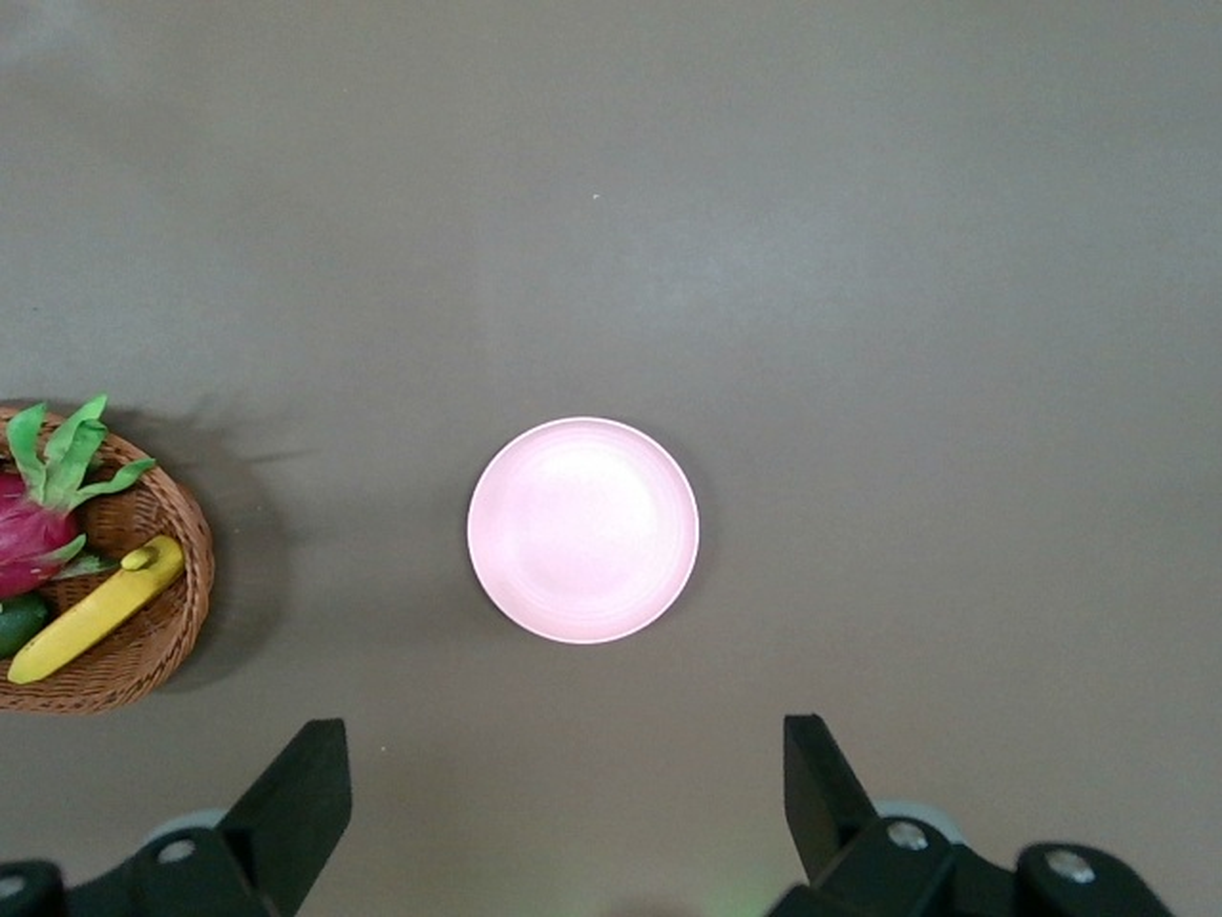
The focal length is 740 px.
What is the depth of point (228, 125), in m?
0.609
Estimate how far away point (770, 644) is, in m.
0.673
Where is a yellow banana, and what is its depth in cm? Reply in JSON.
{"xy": [155, 564], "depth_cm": 57.4}
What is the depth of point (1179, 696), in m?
0.689
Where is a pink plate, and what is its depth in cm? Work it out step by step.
Location: (583, 524)
Edges: (468, 530), (697, 530)
Span in the image = 697 − 468 = 229 px
True span ≈ 19.6 cm
Depth = focal length × true span / span in the image = 740 × 19.6 / 229 = 63.3 cm
